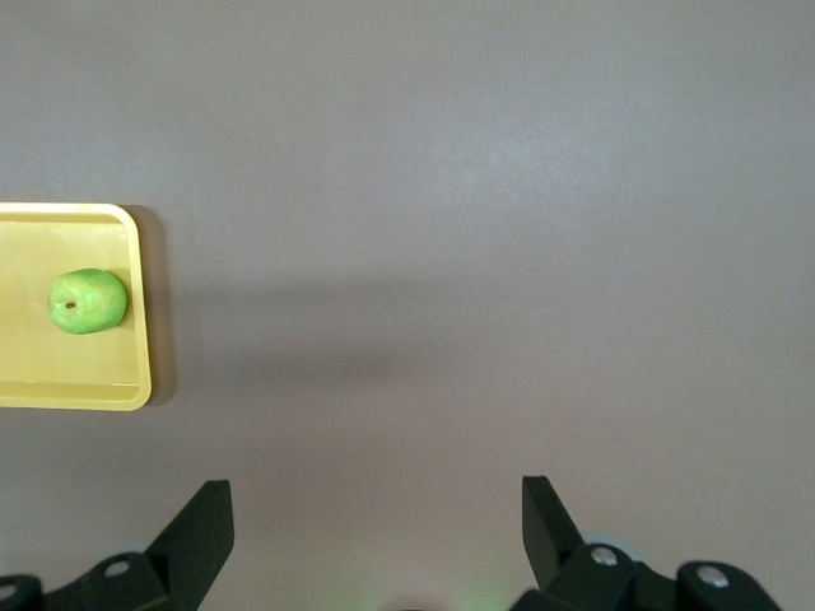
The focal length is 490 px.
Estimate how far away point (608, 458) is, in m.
0.632
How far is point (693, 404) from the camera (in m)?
0.611
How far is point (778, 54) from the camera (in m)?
0.532
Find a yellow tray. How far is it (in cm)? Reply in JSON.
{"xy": [52, 368], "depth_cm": 66.0}
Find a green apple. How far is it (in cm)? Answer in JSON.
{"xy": [89, 298], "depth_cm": 56.6}
